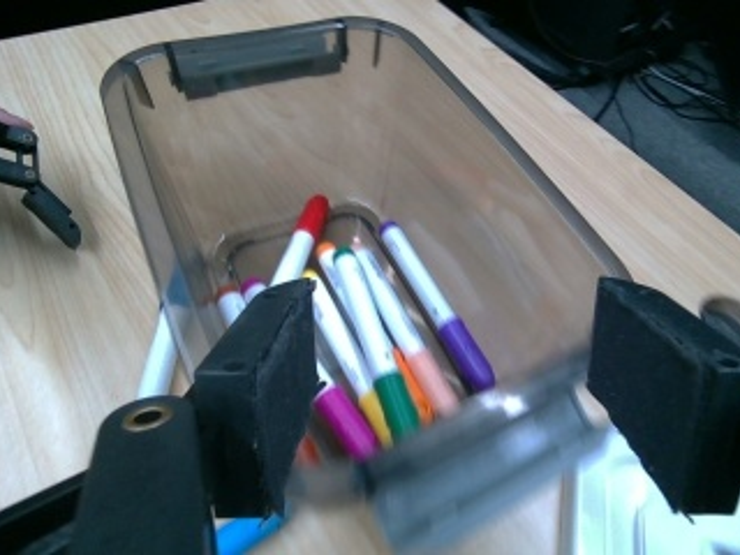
the spot at <565, 401> camera range ... 18.6 centimetres
measured depth of the spot at <86, 107> ... 41.9 centimetres
the spot at <704, 491> → the spot at <68, 116> length ... 47.2 centimetres
dist the spot at <426, 86> to the spot at <630, 109> ... 159.6 centimetres
depth at the spot at <630, 109> ... 157.3 centimetres
depth at the spot at <426, 86> ... 27.7 centimetres
